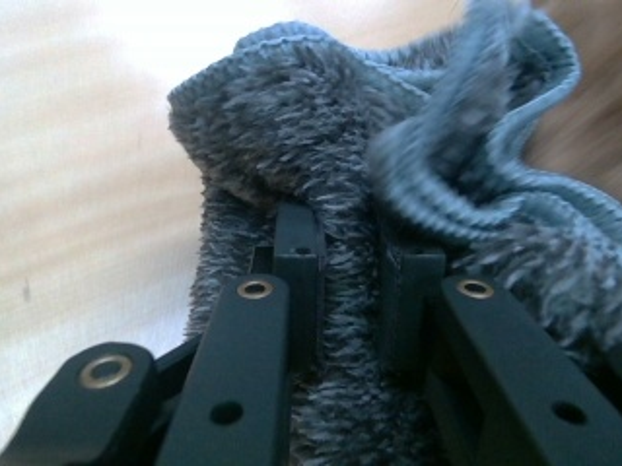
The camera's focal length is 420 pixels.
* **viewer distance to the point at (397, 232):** 9 cm
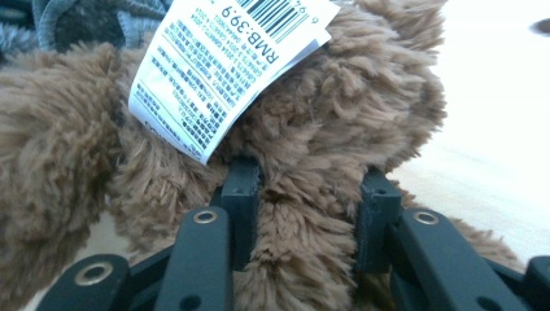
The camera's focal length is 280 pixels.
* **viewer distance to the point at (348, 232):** 8 cm
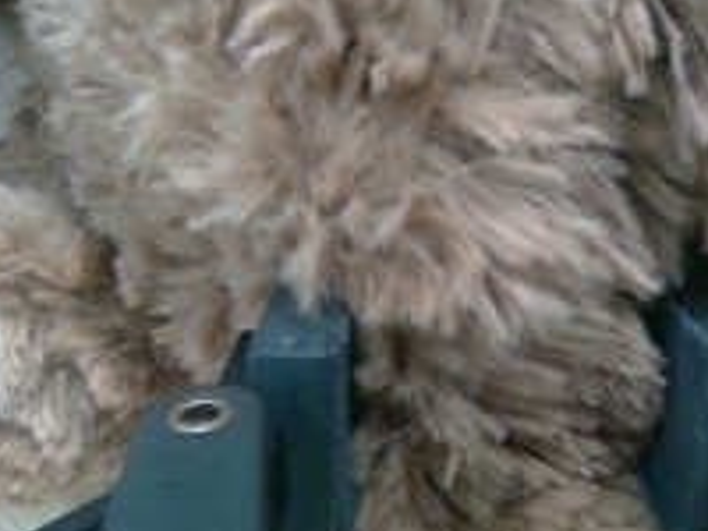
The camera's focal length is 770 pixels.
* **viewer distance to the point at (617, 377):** 8 cm
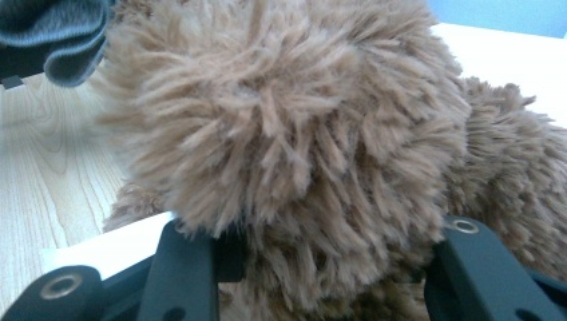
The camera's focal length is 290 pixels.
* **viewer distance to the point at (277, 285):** 7 cm
